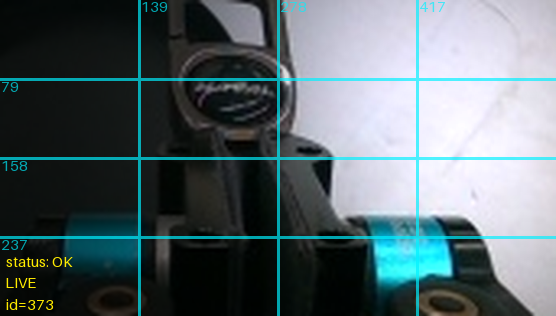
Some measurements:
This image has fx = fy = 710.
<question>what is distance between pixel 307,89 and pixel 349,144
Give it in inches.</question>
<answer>about 1.2 in</answer>
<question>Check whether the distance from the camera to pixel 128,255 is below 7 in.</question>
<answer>yes</answer>
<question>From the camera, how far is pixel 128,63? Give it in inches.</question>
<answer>about 11.7 in</answer>
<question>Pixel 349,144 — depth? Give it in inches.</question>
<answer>about 11.3 in</answer>
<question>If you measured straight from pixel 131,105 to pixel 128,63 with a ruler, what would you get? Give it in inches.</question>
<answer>about 0.8 in</answer>
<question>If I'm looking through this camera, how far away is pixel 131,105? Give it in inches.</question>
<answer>about 11.4 in</answer>
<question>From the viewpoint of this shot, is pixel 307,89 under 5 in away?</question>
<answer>no</answer>
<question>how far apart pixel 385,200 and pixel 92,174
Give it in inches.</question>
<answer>about 4.5 in</answer>
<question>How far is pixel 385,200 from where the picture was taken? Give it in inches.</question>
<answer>about 11.0 in</answer>
